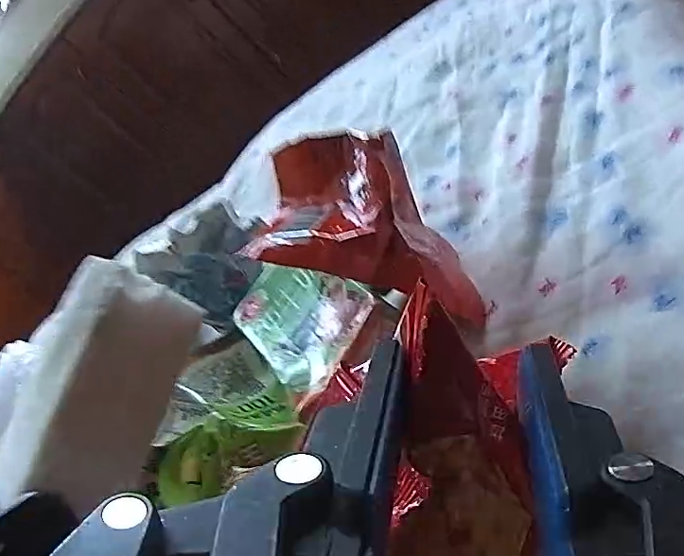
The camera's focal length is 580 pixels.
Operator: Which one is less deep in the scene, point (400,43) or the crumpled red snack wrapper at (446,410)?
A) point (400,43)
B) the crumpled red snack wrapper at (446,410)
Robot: B) the crumpled red snack wrapper at (446,410)
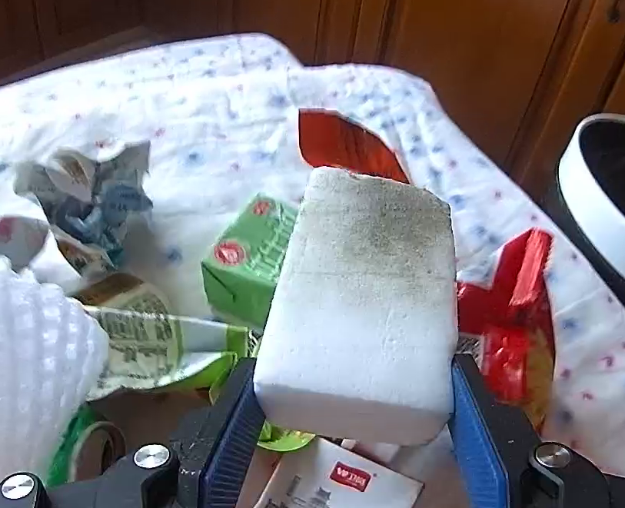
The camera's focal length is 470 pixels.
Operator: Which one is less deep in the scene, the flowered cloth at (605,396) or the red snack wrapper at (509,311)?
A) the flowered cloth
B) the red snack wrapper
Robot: B) the red snack wrapper
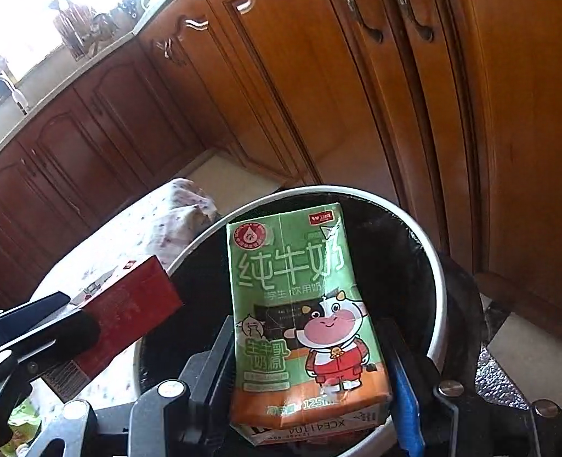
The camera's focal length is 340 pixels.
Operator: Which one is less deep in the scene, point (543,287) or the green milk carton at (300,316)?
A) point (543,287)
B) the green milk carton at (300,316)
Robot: B) the green milk carton at (300,316)
